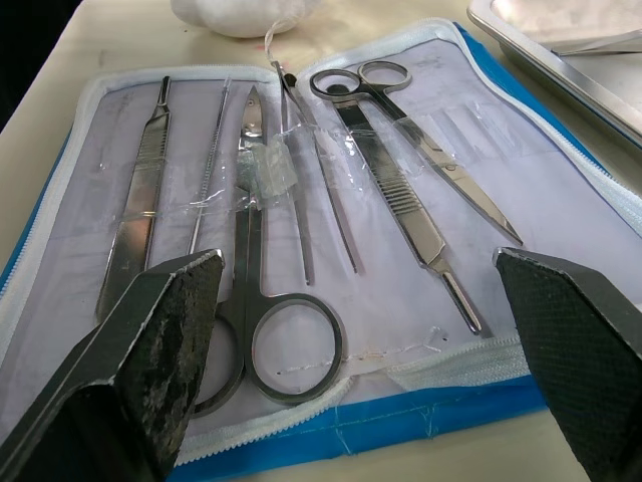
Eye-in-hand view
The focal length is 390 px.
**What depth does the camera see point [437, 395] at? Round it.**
That's 9 cm.

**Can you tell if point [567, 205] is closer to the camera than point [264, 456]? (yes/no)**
no

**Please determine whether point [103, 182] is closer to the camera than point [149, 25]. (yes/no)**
yes

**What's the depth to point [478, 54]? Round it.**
Depth: 21 cm.

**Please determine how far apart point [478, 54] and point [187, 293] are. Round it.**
20 cm or so.

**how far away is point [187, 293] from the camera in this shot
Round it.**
Estimated at 8 cm.

